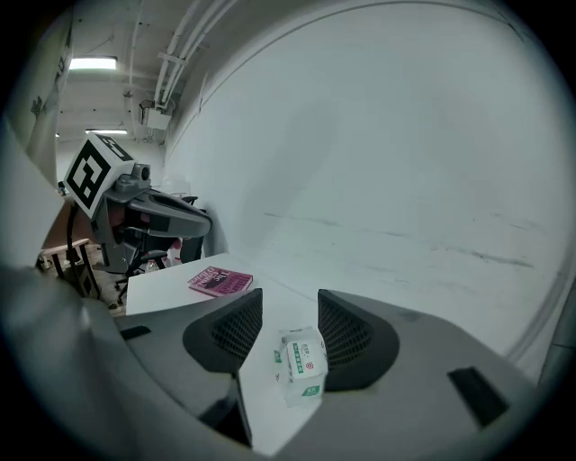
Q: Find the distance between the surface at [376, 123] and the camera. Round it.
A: Around 29 centimeters.
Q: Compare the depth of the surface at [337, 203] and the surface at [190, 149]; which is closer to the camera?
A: The surface at [337, 203].
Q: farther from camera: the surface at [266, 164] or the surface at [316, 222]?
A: The surface at [266, 164].
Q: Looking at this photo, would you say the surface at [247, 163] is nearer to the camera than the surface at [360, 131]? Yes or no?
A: No.
